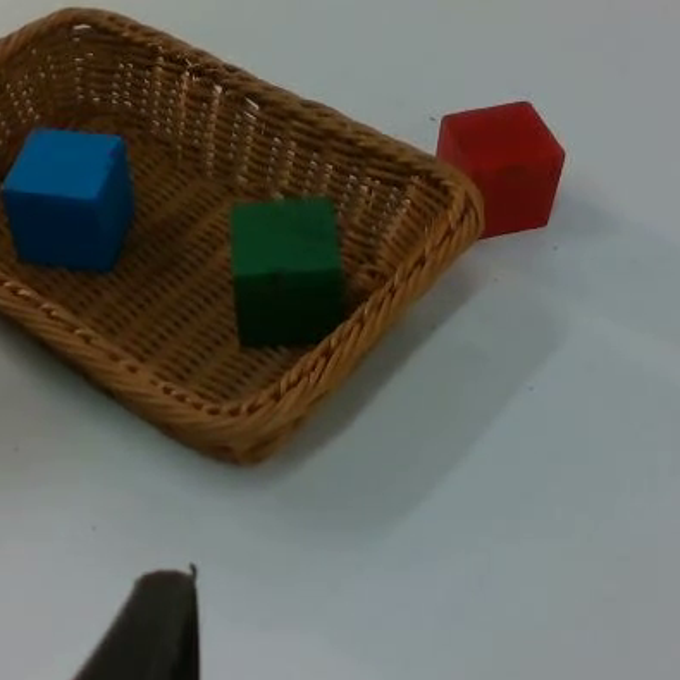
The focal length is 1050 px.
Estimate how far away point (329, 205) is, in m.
0.494
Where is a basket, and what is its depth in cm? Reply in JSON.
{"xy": [216, 136], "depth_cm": 58.3}
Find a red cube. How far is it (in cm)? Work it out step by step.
Location: (503, 145)
Opposite edges: (492, 108), (515, 231)
Size in pixels = √((515 - 492)² + (231 - 108)²) = 125 px
True size ≈ 6.6 cm
Depth = focal length · true size / size in pixels = 1050 · 6.6 / 125 = 55.4 cm
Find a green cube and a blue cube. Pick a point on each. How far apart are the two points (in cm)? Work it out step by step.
Green cube: pixel (288, 276), depth ≈ 46.9 cm
Blue cube: pixel (66, 185), depth ≈ 51.4 cm
Difference in the image plane ≈ 11.7 cm
Depth difference = 51.4 - 46.9 = 4.5 cm
Total distance = √(difference in the image plane² + depth difference²) = √(11.7² + 4.5²) = 12.5 cm
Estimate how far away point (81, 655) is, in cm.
41.6
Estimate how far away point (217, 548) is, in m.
0.446
